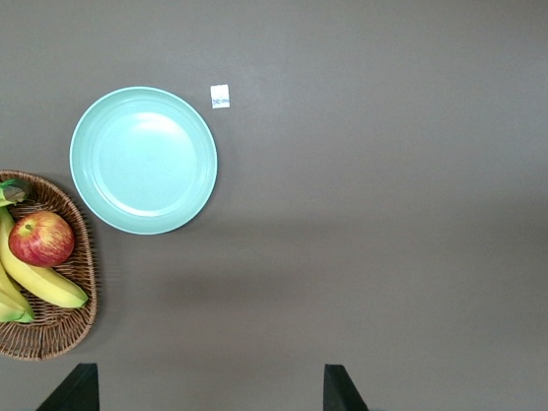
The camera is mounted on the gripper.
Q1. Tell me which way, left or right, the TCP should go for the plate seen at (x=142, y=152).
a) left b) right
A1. a) left

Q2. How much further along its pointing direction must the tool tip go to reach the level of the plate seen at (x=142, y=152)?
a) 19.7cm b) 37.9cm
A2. b) 37.9cm

